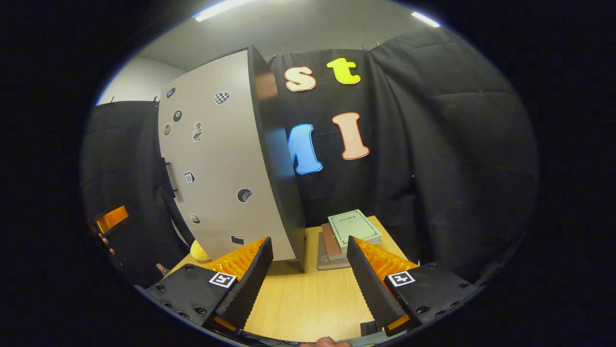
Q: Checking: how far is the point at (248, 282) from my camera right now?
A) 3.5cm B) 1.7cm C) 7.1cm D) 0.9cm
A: C) 7.1cm
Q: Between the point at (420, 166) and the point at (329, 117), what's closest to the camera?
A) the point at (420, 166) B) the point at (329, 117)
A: A) the point at (420, 166)
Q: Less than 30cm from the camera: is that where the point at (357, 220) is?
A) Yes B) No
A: B) No
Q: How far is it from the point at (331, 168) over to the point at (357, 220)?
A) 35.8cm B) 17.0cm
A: A) 35.8cm
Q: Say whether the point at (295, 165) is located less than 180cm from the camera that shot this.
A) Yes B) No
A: A) Yes
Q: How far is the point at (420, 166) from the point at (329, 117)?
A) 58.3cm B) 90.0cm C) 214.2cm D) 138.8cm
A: A) 58.3cm
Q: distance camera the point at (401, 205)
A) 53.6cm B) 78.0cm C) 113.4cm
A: B) 78.0cm
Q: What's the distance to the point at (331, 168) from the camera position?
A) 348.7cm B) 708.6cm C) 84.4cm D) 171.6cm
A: C) 84.4cm
